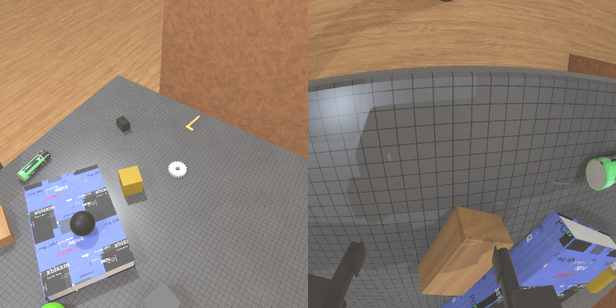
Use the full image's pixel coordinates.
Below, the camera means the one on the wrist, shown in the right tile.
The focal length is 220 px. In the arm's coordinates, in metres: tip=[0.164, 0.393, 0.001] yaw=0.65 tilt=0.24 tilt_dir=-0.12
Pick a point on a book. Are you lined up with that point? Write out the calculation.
Book: pixel (533, 268)
Going straight down, the gripper lands at: (422, 216)
Gap right in the image: about 0.072 m
Gap up in the image: about -0.044 m
Image right, in the arm's axes = (cos(yaw), sin(yaw)) = (cos(0.65), sin(0.65)) = (0.796, 0.605)
Image up, in the arm's axes = (-sin(yaw), cos(yaw)) = (-0.605, 0.796)
Move = gap right * image right + gap up * image up = 0.072 * (0.796, 0.605) + (-0.044) * (-0.605, 0.796) = (0.084, 0.009) m
Target = tip + move = (0.164, 0.393) + (0.084, 0.009) = (0.248, 0.402) m
Distance to move = sqrt(0.084^2 + 0.009^2) = 0.084 m
Lined up (within 0.02 m)? 0.084 >= 0.02, so no
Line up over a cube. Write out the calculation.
Cube: pixel (602, 279)
Going straight down, the gripper lands at: (422, 216)
Gap right in the image: about 0.207 m
Gap up in the image: about -0.140 m
Image right, in the arm's axes = (cos(yaw), sin(yaw)) = (cos(0.65), sin(0.65)) = (0.796, 0.605)
Image up, in the arm's axes = (-sin(yaw), cos(yaw)) = (-0.605, 0.796)
Move = gap right * image right + gap up * image up = 0.207 * (0.796, 0.605) + (-0.140) * (-0.605, 0.796) = (0.249, 0.014) m
Target = tip + move = (0.164, 0.393) + (0.249, 0.014) = (0.413, 0.407) m
Distance to move = sqrt(0.249^2 + 0.014^2) = 0.249 m
Already lined up (within 0.02 m)? 0.249 >= 0.02, so no
